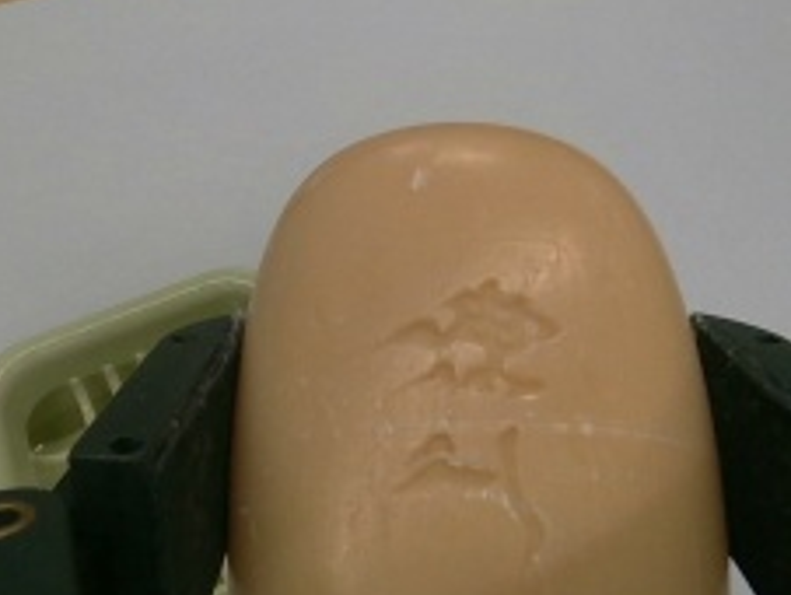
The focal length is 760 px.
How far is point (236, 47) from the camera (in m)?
0.304
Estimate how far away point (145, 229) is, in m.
0.250
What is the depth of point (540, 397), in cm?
7.7
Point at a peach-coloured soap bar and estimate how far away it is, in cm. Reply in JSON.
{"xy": [481, 530], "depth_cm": 7.1}
